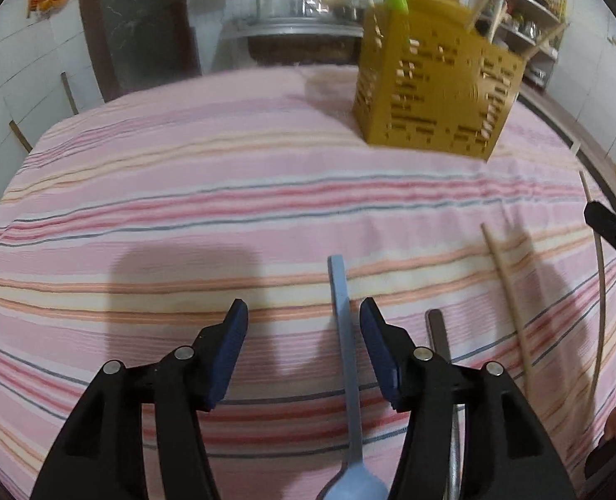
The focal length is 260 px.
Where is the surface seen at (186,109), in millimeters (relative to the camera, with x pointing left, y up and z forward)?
(139, 161, 240)

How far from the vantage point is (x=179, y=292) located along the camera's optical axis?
0.13 meters

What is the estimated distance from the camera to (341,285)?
0.14 m

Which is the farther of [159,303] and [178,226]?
[178,226]

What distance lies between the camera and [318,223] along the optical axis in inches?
6.40

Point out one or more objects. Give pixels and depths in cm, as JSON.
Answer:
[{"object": "light blue spoon", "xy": [347, 350], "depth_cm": 12.1}, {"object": "holder", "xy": [436, 100], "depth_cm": 17.6}, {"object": "loose chopstick", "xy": [506, 285], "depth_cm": 14.1}, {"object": "dark-handled utensil", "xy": [438, 333], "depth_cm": 12.6}, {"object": "striped tablecloth", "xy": [178, 209], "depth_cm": 16.3}]

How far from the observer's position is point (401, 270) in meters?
0.15

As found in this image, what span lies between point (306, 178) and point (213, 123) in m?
0.12

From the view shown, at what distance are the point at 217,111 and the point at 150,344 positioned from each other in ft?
0.77

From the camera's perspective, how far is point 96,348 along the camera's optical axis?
105mm

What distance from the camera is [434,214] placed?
0.564ft

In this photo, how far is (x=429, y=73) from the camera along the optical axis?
6.10 inches

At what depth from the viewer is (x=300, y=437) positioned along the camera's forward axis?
0.316ft

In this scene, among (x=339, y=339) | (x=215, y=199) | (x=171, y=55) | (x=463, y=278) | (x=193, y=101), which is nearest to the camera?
(x=339, y=339)

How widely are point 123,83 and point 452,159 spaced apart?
1716 millimetres

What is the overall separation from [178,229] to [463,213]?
8.25 inches

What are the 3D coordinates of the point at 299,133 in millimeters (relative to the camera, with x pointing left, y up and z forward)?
(7, 105, 215)

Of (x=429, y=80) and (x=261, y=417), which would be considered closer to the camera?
(x=261, y=417)
